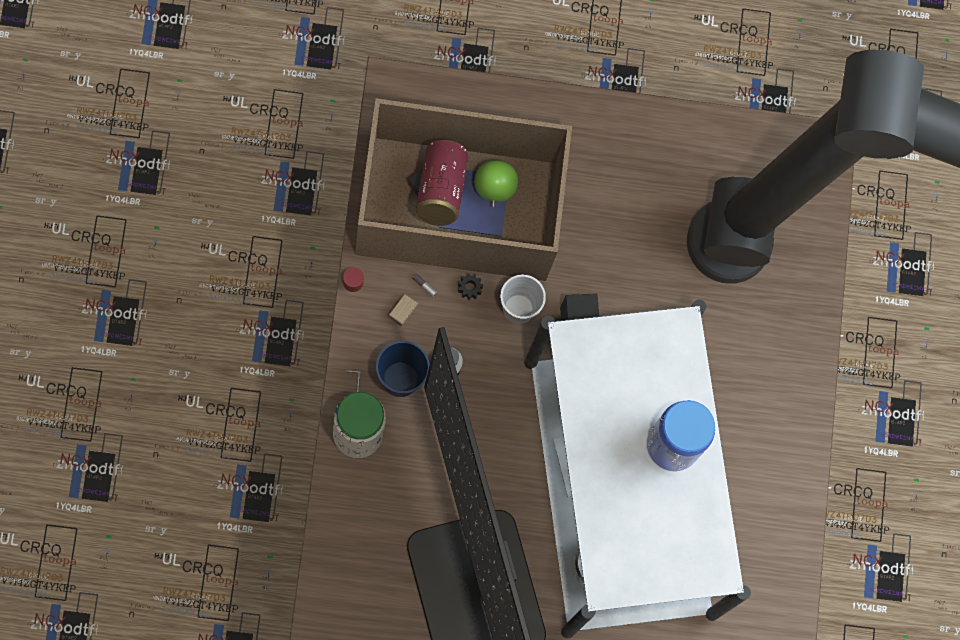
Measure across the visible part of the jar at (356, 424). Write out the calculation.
True size ≈ 7.2 cm
Opposite edges: (334, 422), (383, 427)
Size in pixels = √((383 − 334)² + (427 − 422)²) = 49 px
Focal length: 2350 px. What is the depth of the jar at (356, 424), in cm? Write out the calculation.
Distance from the camera = focal length × true size ÷ size in pixels = 2350 × 7.2 ÷ 49 = 345.3 cm
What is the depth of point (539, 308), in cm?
357.9
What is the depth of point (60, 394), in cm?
434.9
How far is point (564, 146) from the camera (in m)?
3.555
